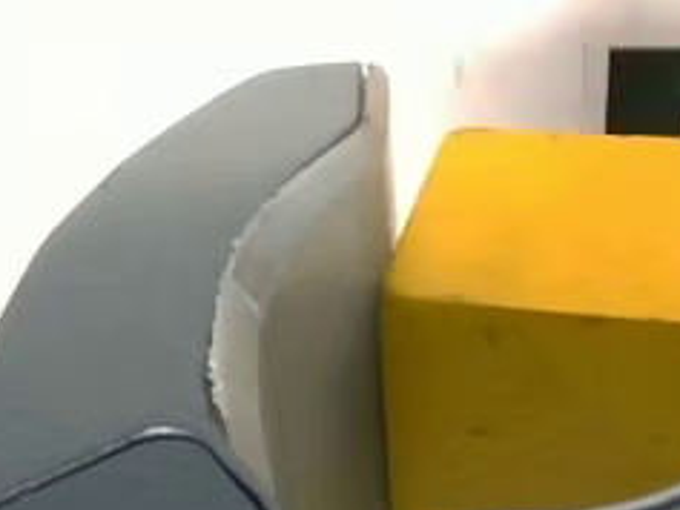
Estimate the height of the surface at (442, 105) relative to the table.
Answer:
0.0 cm
